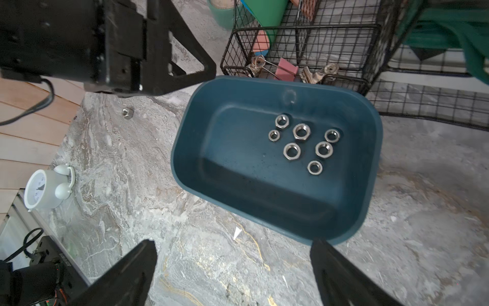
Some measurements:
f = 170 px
**Current distance from fingertips to the silver nut near [291, 147]?
A) 0.19 m
B) 0.36 m**
A

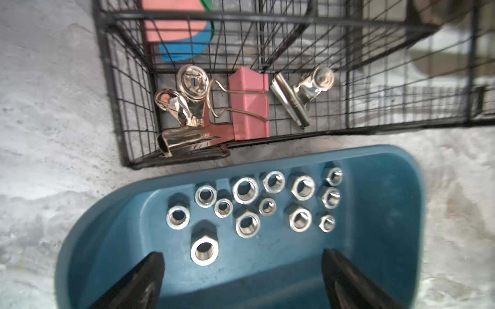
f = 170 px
**Current distance from fingertips to the silver nut near [248, 222]?
A) 0.05 m
B) 0.02 m
C) 0.07 m
D) 0.03 m**
C

